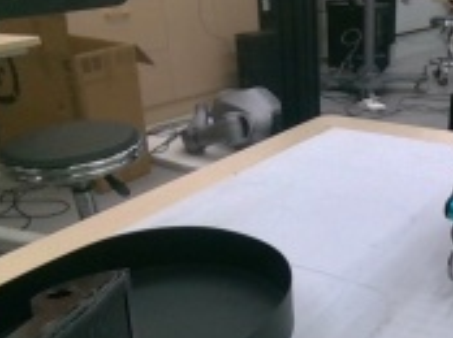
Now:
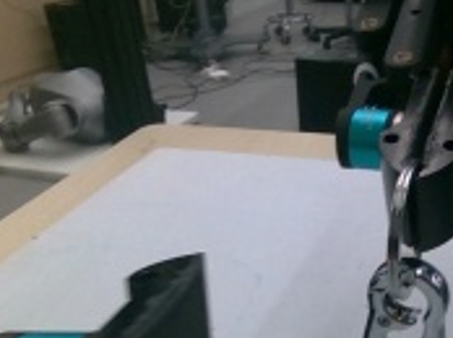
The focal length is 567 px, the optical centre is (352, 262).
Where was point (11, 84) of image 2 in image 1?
[198, 98]
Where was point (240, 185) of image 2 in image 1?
[402, 158]
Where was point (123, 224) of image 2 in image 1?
[304, 172]
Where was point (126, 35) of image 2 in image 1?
[308, 53]
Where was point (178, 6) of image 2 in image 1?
[348, 43]
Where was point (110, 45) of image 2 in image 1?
[293, 61]
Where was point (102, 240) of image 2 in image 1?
[287, 180]
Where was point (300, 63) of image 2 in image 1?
out of view
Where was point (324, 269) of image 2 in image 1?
out of view
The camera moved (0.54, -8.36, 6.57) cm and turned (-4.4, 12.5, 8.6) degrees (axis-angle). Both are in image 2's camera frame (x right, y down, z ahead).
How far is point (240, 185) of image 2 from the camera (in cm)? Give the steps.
In image 1: (402, 158)
Lens distortion: small
Without the rotation = (402, 158) rotated by (4.4, -12.5, -8.6) degrees = (258, 114)
Parallax in y = 114 − 185 = -71 px
Pixels from centre = 114 − 262 = -148 px
Depth = (focal length × move down − pixels from centre × move ahead) / parallax = (567 × (-8.36) − (-148) × 6.57) / (-71) = (-4740.12 − (-972.36)) / (-71) = -3767.76 / (-71) = 53.1 cm
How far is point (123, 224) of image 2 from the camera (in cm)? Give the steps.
In image 1: (304, 172)
Lens distortion: small
Without the rotation = (304, 172) rotated by (4.4, -12.5, -8.6) degrees = (156, 140)
Parallax in y = 140 − 224 = -84 px
Pixels from centre = 140 − 262 = -122 px
Depth = (focal length × move down − pixels from centre × move ahead) / parallax = (567 × (-8.36) − (-122) × 6.57) / (-84) = (-4740.12 − (-801.54)) / (-84) = -3938.58 / (-84) = 46.9 cm
